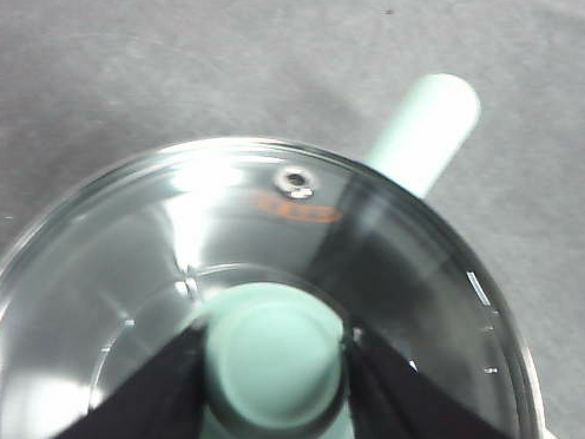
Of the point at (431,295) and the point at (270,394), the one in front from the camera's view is the point at (270,394).
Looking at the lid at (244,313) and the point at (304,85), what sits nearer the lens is the lid at (244,313).
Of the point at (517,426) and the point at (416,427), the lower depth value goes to the point at (416,427).
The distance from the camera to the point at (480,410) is six inches.
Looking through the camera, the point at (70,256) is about six inches away.
